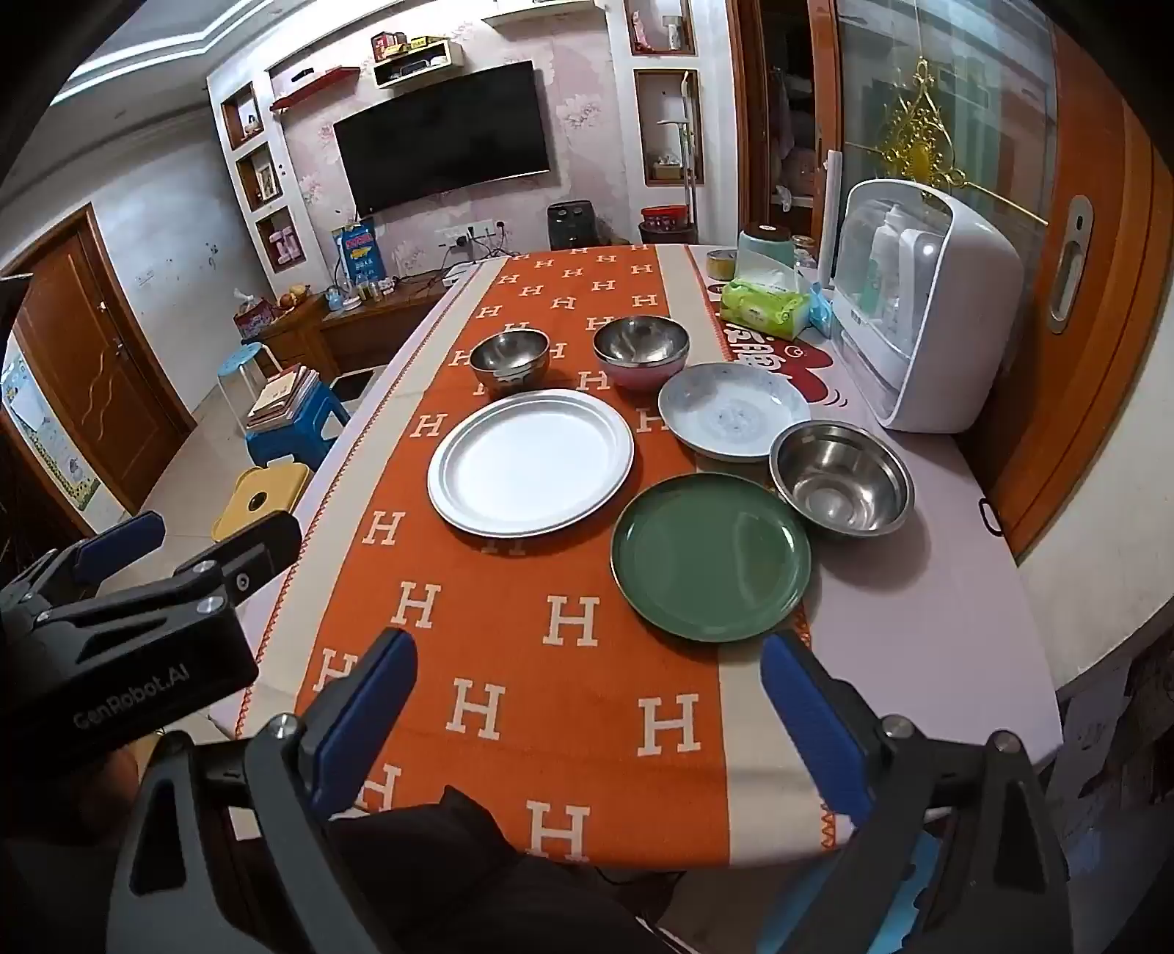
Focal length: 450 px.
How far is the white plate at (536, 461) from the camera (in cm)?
48.4
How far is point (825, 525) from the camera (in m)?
0.335
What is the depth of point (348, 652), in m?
0.360
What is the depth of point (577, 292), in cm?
79.5
